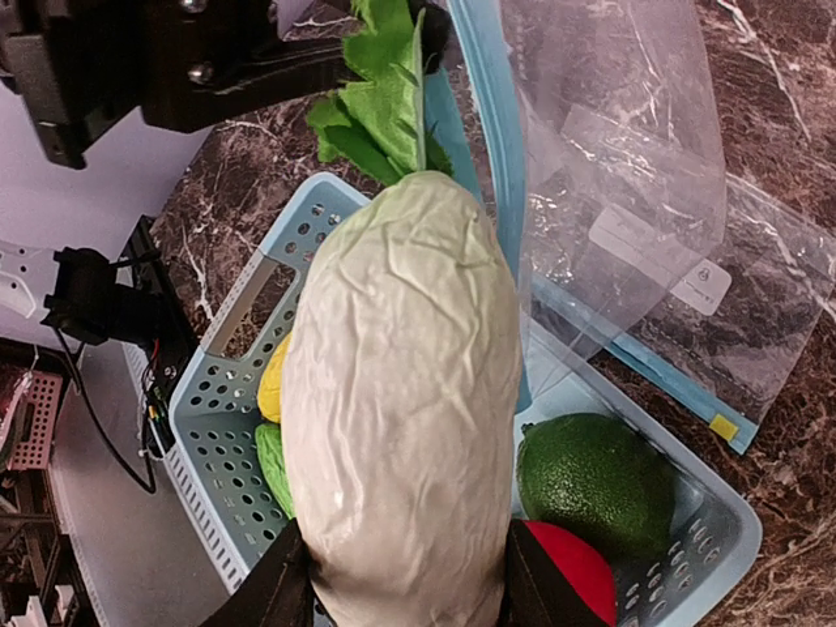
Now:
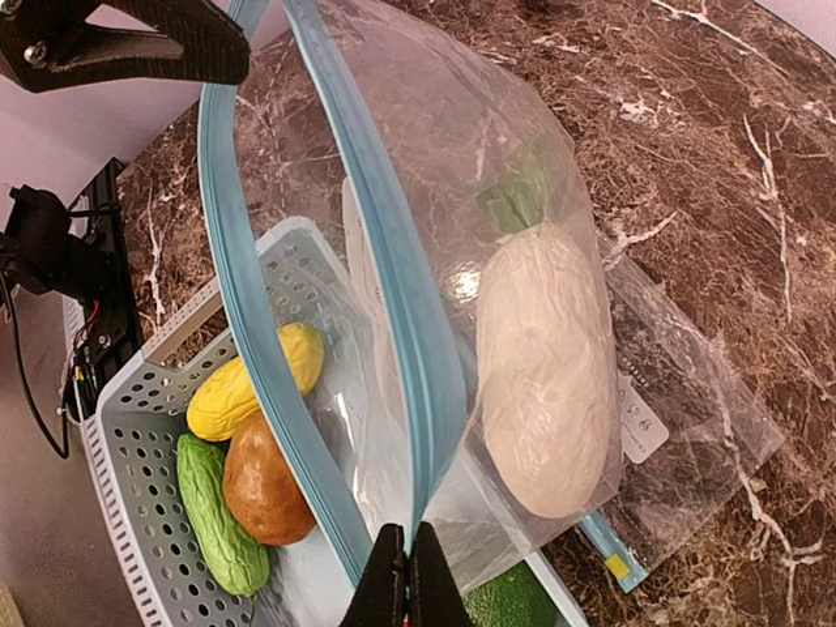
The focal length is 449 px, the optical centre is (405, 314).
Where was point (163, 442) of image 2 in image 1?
[242, 439]
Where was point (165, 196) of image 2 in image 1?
[198, 228]
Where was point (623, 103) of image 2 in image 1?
[586, 6]
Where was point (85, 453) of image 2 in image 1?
[172, 483]
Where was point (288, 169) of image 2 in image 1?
[303, 163]
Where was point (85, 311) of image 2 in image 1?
[147, 353]
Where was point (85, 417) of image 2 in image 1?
[166, 450]
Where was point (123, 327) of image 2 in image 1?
[185, 354]
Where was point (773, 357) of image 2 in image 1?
[807, 177]
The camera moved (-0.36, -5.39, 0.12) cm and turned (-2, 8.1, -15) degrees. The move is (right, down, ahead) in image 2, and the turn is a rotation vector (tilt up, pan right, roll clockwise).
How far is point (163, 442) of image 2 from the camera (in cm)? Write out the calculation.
Same point in image 1: (242, 439)
Lens distortion: too large to triangulate
Depth ≈ 29.6 cm
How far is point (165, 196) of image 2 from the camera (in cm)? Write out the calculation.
Same point in image 1: (198, 228)
Lens distortion: too large to triangulate
Depth ≈ 43.7 cm
